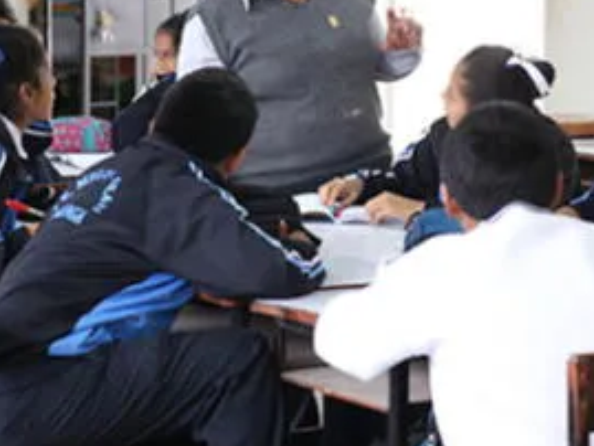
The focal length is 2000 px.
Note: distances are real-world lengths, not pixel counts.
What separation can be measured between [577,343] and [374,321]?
0.98 feet

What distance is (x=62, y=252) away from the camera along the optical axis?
11.0 ft

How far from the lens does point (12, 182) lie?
384cm

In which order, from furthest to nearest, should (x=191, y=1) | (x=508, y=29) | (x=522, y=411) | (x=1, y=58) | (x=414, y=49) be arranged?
(x=508, y=29)
(x=191, y=1)
(x=414, y=49)
(x=1, y=58)
(x=522, y=411)

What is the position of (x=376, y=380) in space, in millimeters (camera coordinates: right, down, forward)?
(133, 263, 3338)

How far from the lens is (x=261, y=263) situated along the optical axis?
3.24 m

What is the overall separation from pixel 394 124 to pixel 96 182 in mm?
6135

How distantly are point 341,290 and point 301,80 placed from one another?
1.18m

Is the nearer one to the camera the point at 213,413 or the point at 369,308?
the point at 369,308

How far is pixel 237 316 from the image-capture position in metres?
3.44

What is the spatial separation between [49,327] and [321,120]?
1318 millimetres

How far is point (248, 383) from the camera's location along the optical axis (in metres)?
3.34

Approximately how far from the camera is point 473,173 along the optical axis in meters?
2.80

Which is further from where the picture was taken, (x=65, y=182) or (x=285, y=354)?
(x=65, y=182)

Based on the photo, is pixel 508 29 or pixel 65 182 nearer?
pixel 65 182

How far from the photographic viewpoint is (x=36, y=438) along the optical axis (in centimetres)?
331

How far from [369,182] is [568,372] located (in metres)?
1.89

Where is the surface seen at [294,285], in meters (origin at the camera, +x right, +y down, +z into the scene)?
(0.00, 0.10, 3.27)

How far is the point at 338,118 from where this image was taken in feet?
14.9

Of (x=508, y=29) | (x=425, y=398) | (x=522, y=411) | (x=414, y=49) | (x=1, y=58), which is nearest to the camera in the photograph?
(x=522, y=411)

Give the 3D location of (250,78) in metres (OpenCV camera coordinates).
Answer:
(-0.10, -0.32, 4.47)

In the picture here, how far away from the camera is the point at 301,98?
14.8 ft

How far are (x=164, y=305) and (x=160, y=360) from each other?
0.36ft
